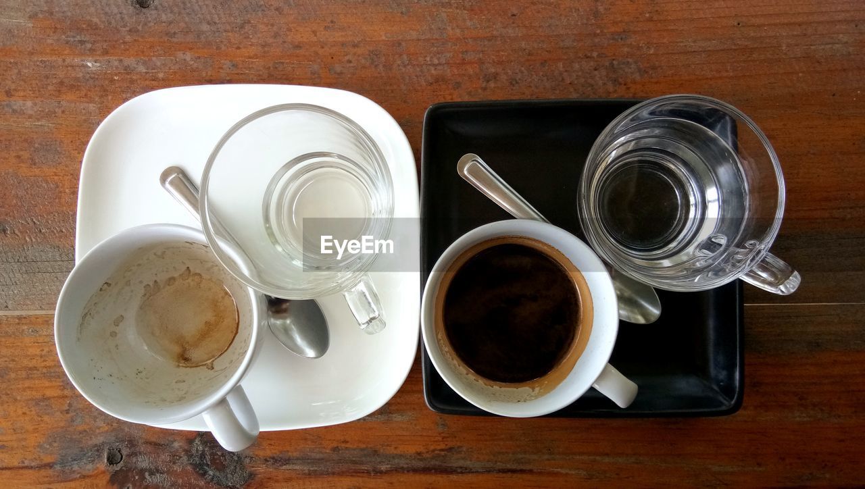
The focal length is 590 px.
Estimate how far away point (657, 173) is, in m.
0.286
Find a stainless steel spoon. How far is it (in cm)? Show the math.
Location: (521, 208)
Edge pixels: (460, 158), (657, 317)
Size in the image = √((657 − 460)² + (317 − 158)²) = 253 px
Physical size ≈ 11.7 cm
Distance from the camera = focal length × physical size / size in the image = 590 × 11.7 / 253 = 27.3 cm
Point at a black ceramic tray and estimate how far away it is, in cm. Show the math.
Location: (550, 186)
Edge pixels: (438, 105), (722, 414)
Size in the image = √((722 − 438)² + (414 − 105)²) = 420 px
Physical size ≈ 19.9 cm
Distance from the camera = focal length × physical size / size in the image = 590 × 19.9 / 420 = 28.0 cm
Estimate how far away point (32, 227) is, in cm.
31.3
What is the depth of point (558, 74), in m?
0.304
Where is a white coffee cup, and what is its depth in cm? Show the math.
Location: (142, 371)
Edge pixels: (67, 279), (257, 431)
Size in the image = √((257 − 67)² + (431 − 279)²) = 243 px
Physical size ≈ 10.9 cm
Distance from the camera = focal length × physical size / size in the image = 590 × 10.9 / 243 = 26.5 cm
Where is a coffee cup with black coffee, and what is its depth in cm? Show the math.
Location: (524, 319)
Edge pixels: (440, 257), (630, 401)
Size in the image = √((630 − 440)² + (401 − 257)²) = 238 px
Physical size ≈ 11.0 cm
Distance from the camera = focal length × physical size / size in the image = 590 × 11.0 / 238 = 27.3 cm
